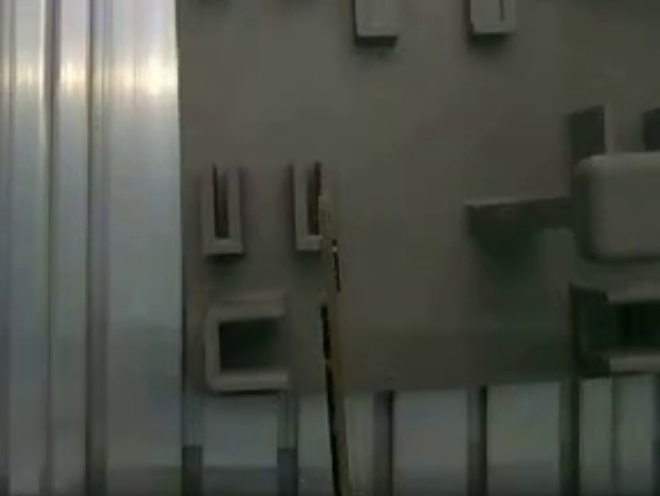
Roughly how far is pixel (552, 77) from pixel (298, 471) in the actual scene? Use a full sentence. distance from pixel (552, 77) to pixel (298, 471) is roughly 19.5 centimeters
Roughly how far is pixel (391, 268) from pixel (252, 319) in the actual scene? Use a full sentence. distance from pixel (391, 268) to pixel (252, 319) is roughly 6.9 centimeters
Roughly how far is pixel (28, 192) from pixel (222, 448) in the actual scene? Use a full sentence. distance from pixel (28, 192) to pixel (222, 448) is roughly 13.3 centimeters
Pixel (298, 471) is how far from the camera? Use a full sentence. Relative to the camera, pixel (298, 471) sits at a depth of 38.3 centimeters.
